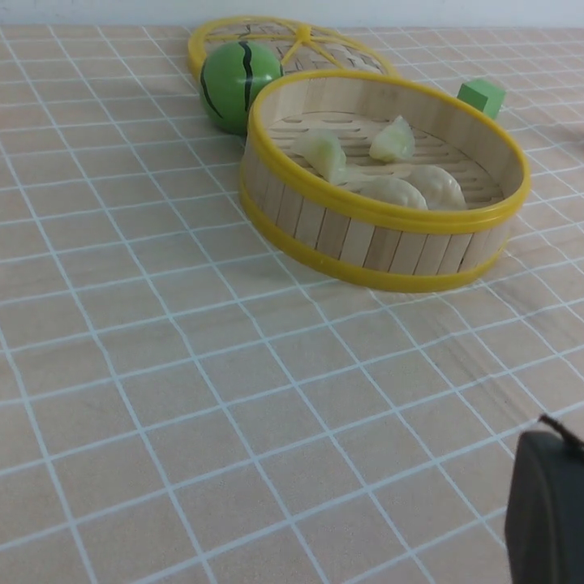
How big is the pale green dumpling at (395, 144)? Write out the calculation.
Actual size ≈ 3.7 cm
Opposite edges: (380, 160), (411, 129)
Size in the image = √((411 - 380)² + (160 - 129)²) = 44 px
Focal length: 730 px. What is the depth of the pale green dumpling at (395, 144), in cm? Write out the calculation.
Distance = focal length · actual size / size in the image = 730 · 3.7 / 44 = 61.4 cm
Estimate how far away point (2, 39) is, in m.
0.702
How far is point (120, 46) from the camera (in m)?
0.744
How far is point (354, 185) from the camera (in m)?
0.573
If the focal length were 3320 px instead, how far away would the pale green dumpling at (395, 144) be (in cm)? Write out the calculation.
Distance = focal length · actual size / size in the image = 3320 · 3.7 / 44 = 279.2 cm
